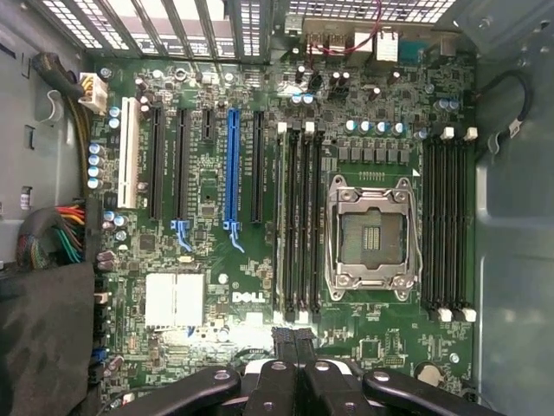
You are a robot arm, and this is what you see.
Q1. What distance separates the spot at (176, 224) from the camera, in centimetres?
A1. About 26.3 centimetres.

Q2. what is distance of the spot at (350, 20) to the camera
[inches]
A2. About 9.9 inches.

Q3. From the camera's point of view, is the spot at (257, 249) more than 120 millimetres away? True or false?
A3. True.

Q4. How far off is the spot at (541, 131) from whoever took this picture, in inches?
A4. About 9.0 inches.

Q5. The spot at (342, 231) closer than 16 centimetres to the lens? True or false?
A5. False.

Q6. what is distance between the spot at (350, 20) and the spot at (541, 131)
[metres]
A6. About 0.154 metres.

